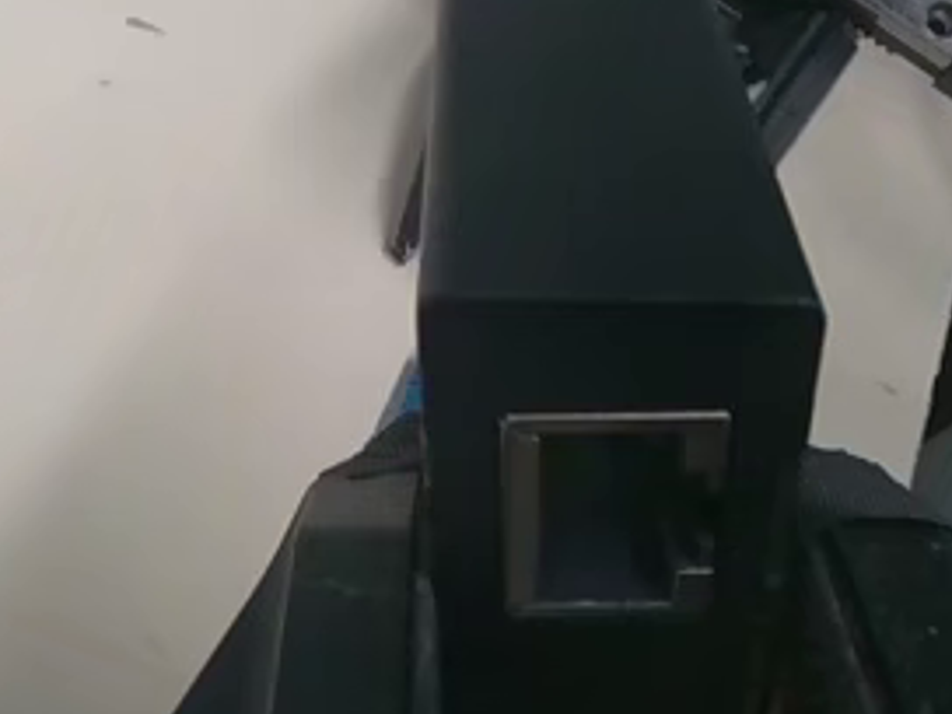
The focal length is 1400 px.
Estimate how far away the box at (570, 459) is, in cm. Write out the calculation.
Real span ≈ 2.0 cm
Edges: (424, 464), (802, 453)
Apparent span = √((802 − 424)² + (464 − 453)²) = 378 px
Depth = focal length × real span / apparent span = 1400 × 2.0 / 378 = 7.4 cm
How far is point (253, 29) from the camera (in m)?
0.257
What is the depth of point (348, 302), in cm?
23.0
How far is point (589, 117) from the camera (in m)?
0.087
